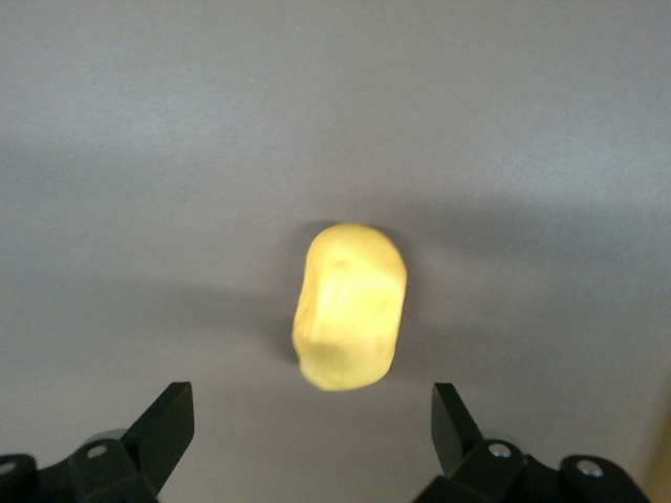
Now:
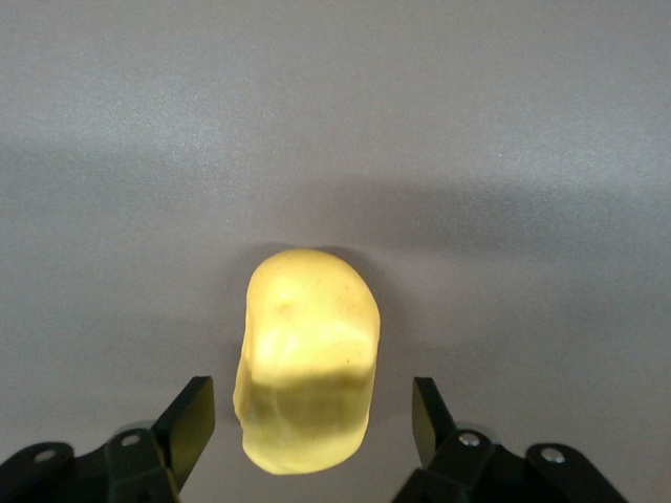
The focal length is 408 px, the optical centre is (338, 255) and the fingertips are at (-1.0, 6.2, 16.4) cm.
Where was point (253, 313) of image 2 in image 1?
[315, 268]
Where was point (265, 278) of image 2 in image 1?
[326, 244]
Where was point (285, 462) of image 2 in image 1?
[335, 378]
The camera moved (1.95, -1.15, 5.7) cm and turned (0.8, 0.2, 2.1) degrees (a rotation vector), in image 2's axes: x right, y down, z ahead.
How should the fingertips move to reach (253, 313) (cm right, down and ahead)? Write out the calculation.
Same point in image 1: (315, 268)
Lens distortion: small
With the camera's turn undone = (315, 268) rotated by (-0.8, -0.2, -2.1) degrees = (314, 275)
Parallax in x = 314 − 253 = 61 px
Pixels from centre = 314 − 338 = -24 px
Depth = (focal length × move right − pixels from centre × move ahead) ÷ parallax = (408 × 1.95 − (-24) × 5.7) ÷ 61 = (795.6 − (-136.8)) ÷ 61 = 932.4 ÷ 61 = 15.3 cm
Right of the camera = (x − centre x) × depth ÷ focal length = (253 − 338) × 15.3 ÷ 408 = -3.2 cm
Down from the camera = (y − centre y) × depth ÷ focal length = (313 − 255) × 15.3 ÷ 408 = 2.2 cm
From the fingertips = (right, down, depth) − fingertips = (-3.2, 2.2, 15.3) − (-1.0, 6.2, 16.4) = (-2.2, -4.0, -1.1) cm
Is that point where the fingertips would close? no
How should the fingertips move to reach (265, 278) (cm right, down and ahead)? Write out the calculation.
Same point in image 1: (326, 244)
Lens distortion: small
With the camera's turn undone = (326, 244) rotated by (-0.8, -0.2, -2.1) degrees = (324, 250)
Parallax in x = 324 − 265 = 59 px
Pixels from centre = 324 − 338 = -14 px
Depth = (focal length × move right − pixels from centre × move ahead) ÷ parallax = (408 × 1.95 − (-14) × 5.7) ÷ 59 = (795.6 − (-79.8)) ÷ 59 = 875.4 ÷ 59 = 14.8 cm
Right of the camera = (x − centre x) × depth ÷ focal length = (265 − 338) × 14.8 ÷ 408 = -2.6 cm
Down from the camera = (y − centre y) × depth ÷ focal length = (278 − 255) × 14.8 ÷ 408 = 0.8 cm
From the fingertips = (right, down, depth) − fingertips = (-2.6, 0.8, 14.8) − (-1.0, 6.2, 16.4) = (-1.6, -5.4, -1.6) cm
Is that point where the fingertips would close? no
